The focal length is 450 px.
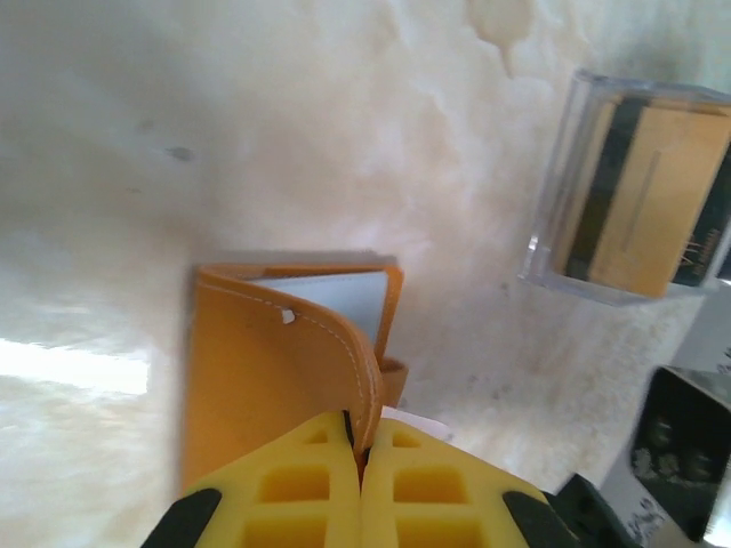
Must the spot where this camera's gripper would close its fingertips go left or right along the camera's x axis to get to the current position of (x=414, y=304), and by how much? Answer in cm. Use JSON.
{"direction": "right", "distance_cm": 2.3}

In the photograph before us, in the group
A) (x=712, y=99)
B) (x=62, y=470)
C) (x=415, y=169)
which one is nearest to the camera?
(x=62, y=470)

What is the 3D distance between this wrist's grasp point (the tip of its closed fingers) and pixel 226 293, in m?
0.05

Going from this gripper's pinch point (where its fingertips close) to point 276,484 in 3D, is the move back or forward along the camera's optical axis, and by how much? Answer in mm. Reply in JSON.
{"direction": "back", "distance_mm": 23}

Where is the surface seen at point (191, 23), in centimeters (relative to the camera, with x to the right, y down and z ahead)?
(-3.8, -5.8, 10.2)

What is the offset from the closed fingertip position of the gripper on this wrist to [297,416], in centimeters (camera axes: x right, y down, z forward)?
(-1.5, -0.1, 1.5)

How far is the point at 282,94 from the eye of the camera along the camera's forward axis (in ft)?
0.40

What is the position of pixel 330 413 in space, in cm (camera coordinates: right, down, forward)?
(-0.5, 2.7, 8.9)

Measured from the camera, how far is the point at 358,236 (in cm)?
15.8

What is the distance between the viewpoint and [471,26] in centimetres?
15.5

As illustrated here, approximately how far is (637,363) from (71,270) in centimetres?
52.9

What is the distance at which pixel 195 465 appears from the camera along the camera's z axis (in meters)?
0.14

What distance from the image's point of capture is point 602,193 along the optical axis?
0.747ft

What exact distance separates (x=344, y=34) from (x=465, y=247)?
0.11 metres

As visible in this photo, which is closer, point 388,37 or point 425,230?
point 388,37

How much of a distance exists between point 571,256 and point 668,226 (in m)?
0.05

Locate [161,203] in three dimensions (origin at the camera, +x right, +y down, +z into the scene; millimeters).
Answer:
(-49, -19, 112)

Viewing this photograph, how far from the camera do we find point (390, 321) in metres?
0.18

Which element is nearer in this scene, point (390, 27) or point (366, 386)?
point (366, 386)

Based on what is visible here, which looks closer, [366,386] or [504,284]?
[366,386]

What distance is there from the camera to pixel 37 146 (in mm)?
92

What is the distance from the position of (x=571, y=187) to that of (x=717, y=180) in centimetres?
6.9

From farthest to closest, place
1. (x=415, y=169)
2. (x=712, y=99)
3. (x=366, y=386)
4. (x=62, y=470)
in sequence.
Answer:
(x=712, y=99), (x=415, y=169), (x=62, y=470), (x=366, y=386)

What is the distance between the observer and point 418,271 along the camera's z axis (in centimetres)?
18.6

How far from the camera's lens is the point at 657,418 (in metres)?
0.14

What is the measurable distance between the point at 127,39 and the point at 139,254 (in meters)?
0.05

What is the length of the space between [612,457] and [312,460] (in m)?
0.63
